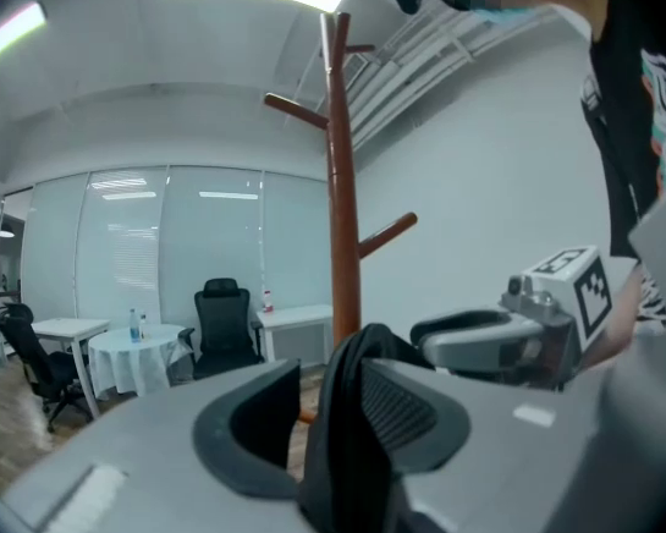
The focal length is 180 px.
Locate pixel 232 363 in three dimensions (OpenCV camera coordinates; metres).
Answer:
(-0.776, 0.754, 1.209)

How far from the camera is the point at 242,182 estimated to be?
6.069ft

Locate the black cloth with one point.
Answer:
(354, 477)

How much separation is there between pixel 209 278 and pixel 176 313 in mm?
497

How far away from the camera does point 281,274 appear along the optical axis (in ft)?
6.64

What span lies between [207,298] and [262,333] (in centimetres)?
61.9

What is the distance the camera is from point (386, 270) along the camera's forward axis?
219.1cm

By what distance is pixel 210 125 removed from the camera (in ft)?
5.37

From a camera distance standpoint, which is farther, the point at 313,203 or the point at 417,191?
the point at 313,203

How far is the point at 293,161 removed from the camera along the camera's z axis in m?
2.17

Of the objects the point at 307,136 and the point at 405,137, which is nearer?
the point at 405,137

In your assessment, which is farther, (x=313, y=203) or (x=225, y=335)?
(x=313, y=203)

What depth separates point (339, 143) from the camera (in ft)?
0.66

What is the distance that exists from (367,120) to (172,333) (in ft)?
9.27

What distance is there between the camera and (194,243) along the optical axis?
1585 mm

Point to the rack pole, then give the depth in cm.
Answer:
[342, 210], 19.5 cm

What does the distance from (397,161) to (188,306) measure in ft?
9.13

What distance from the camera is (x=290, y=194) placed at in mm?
2129

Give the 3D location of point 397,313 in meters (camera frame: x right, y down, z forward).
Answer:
(0.750, 0.540, 2.024)
